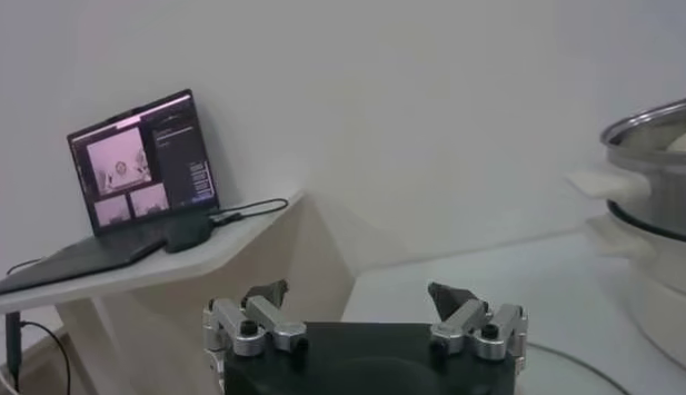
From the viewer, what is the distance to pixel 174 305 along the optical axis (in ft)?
3.05

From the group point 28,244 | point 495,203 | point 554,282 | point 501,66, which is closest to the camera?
point 554,282

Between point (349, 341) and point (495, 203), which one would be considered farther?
point (495, 203)

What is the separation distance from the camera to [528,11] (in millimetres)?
591

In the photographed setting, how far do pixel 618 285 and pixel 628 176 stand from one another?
0.787 ft

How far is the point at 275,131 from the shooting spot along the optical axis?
29.18 inches

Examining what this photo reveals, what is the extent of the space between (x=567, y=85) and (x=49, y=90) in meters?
1.07

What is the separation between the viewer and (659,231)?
0.31m

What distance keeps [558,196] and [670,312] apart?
0.34 m

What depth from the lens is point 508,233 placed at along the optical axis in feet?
2.25

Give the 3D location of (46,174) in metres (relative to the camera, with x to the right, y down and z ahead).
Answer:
(-0.734, -0.057, 0.899)

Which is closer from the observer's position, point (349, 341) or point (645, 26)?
point (349, 341)

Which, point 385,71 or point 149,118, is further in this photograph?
point 149,118

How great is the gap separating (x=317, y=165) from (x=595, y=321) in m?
0.52

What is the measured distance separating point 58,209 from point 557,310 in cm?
110.3

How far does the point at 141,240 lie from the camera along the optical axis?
624 millimetres

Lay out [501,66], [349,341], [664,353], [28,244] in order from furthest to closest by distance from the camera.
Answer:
1. [28,244]
2. [501,66]
3. [664,353]
4. [349,341]

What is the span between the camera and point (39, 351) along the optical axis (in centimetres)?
99.4

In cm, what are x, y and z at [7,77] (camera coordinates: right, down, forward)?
(-78.2, -27.9, 85.0)

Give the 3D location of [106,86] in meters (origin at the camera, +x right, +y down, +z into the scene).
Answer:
(-0.521, -0.244, 0.800)

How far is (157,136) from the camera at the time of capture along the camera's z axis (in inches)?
30.22

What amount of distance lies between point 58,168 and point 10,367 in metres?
0.48

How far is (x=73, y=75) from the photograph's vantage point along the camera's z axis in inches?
31.93
